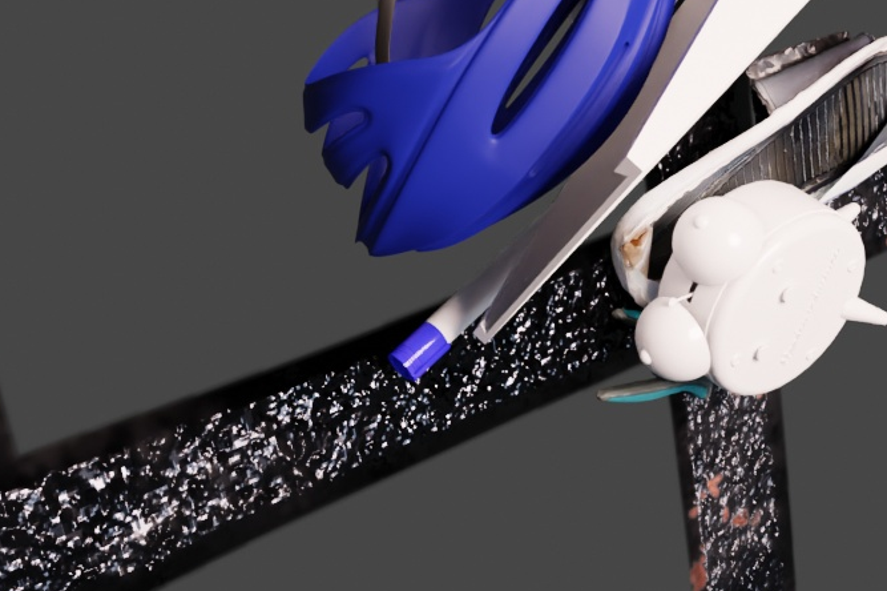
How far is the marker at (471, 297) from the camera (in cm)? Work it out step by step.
Edge pixels: (391, 363), (541, 219)
Physical span across the view ≈ 11.7 cm
Span in pixels = √((541 - 391)² + (363 - 219)²) = 208 px
Focal length ≈ 1220 px
Depth = focal length · physical span / span in pixels = 1220 · 11.7 / 208 = 68.6 cm
